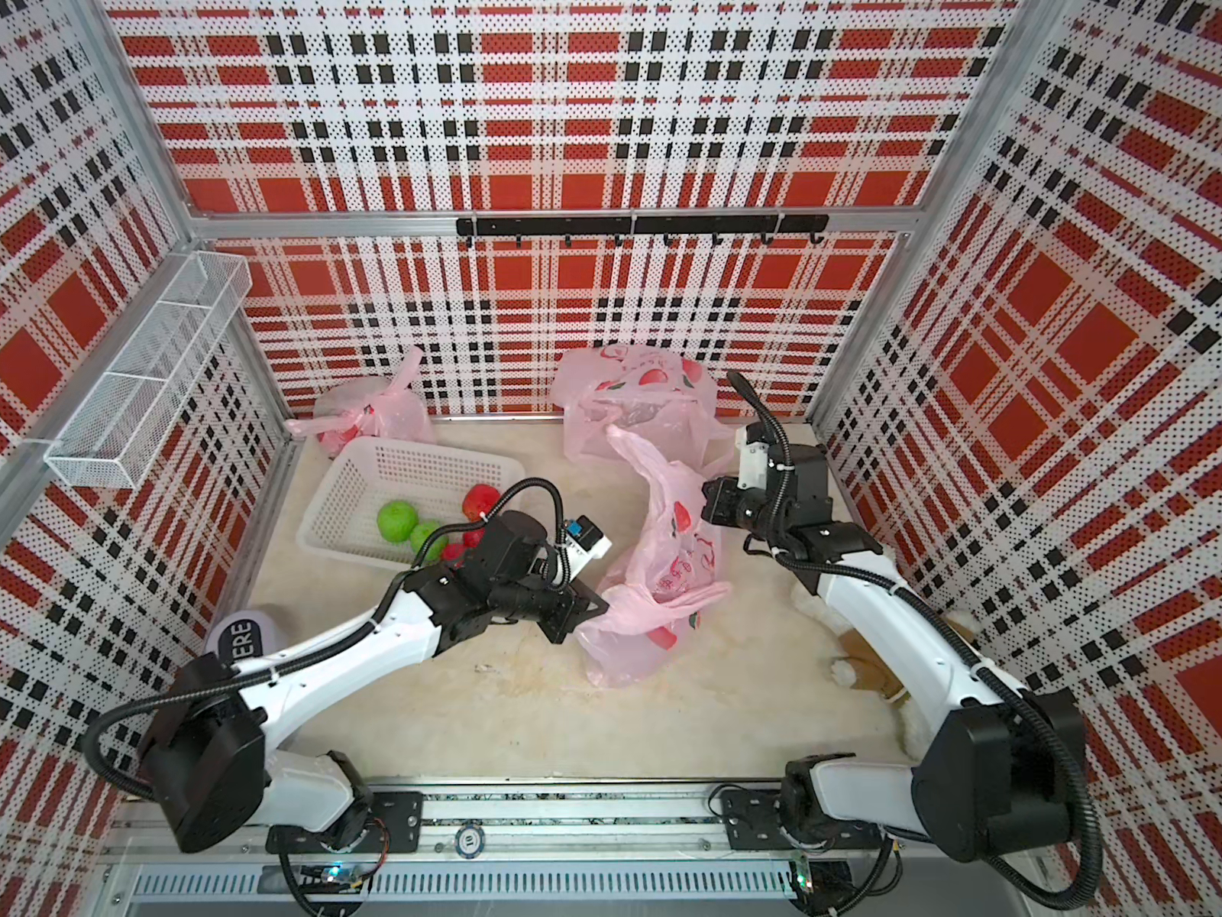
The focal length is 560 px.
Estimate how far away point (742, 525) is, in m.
0.734
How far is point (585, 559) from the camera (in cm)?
67.6
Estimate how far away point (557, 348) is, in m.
1.161
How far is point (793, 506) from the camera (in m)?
0.630
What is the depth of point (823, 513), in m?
0.637
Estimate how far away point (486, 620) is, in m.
0.601
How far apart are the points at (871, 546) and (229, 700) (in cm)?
62.3
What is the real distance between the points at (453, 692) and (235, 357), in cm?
75.8
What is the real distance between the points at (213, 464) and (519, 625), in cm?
67.3
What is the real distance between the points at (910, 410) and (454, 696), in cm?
91.1
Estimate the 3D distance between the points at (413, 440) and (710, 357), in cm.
64.2
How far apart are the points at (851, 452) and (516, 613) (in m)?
0.875
